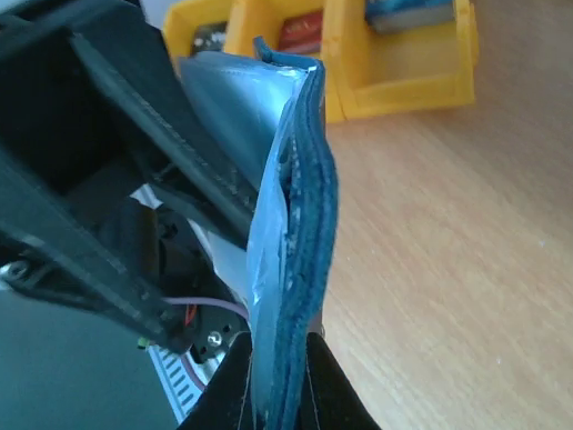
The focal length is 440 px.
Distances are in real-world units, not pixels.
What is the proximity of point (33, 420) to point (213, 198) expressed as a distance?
599 millimetres

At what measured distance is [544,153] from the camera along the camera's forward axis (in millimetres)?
364

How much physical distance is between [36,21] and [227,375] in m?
0.110

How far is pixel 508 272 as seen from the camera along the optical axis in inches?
13.86

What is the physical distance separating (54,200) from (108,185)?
0.060 meters

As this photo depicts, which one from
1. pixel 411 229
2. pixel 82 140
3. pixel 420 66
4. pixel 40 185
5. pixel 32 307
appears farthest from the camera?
pixel 32 307

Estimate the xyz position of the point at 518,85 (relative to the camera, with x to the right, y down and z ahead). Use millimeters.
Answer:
(208, -117, 390)

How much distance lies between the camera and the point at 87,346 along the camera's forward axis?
1.798ft

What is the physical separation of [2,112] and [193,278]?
36.7 cm

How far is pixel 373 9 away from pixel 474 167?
7.89 inches

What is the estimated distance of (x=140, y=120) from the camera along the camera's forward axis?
115 mm

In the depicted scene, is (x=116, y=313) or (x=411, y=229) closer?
(x=116, y=313)

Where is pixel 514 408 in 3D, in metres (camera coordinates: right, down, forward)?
(0.167, 0.141, 0.325)

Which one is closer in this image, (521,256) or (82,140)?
(82,140)

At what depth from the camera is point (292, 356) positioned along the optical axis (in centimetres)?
7.4

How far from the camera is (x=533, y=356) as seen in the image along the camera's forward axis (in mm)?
329

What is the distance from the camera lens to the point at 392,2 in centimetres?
44.4

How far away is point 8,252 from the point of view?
123 mm

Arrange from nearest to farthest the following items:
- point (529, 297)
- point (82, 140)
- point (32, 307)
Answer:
point (82, 140) < point (529, 297) < point (32, 307)

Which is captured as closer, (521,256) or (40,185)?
(40,185)

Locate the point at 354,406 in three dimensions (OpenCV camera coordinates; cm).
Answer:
(1.0, 2.7, 6.3)

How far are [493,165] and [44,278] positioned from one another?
0.364 metres

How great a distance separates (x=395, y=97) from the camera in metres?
0.401
